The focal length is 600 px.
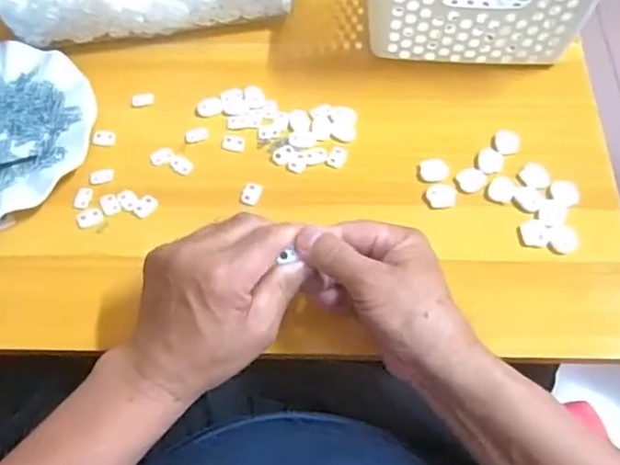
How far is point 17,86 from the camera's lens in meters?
0.537

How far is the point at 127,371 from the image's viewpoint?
35.9cm

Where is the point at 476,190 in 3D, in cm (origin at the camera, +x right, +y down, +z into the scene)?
(13.4, -3.4, 48.7)

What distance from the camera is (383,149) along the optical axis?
0.507 metres

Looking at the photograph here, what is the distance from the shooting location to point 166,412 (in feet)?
1.184

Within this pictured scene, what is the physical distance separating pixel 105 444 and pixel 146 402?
31 mm

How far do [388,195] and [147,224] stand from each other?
19.5 centimetres

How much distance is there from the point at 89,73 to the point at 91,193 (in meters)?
0.128

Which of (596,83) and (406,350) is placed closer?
(406,350)

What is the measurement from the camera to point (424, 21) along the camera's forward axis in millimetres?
501

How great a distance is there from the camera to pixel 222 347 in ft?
1.164

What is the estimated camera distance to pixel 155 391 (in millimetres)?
352

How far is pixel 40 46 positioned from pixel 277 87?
220mm

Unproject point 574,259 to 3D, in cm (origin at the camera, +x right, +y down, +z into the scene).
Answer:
(20.0, 2.0, 45.6)

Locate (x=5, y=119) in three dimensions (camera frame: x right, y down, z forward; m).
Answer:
(-0.264, -0.098, 0.524)

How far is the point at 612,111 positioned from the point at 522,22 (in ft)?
2.474

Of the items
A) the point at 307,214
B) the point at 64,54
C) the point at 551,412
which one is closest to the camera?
the point at 551,412

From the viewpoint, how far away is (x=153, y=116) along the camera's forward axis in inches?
20.94

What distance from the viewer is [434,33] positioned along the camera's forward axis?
1.680ft

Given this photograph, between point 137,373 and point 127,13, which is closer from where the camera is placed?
point 137,373

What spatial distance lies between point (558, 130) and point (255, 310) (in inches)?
12.25

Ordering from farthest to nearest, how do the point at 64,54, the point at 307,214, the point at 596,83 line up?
the point at 596,83, the point at 64,54, the point at 307,214

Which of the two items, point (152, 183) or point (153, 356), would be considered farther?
point (152, 183)
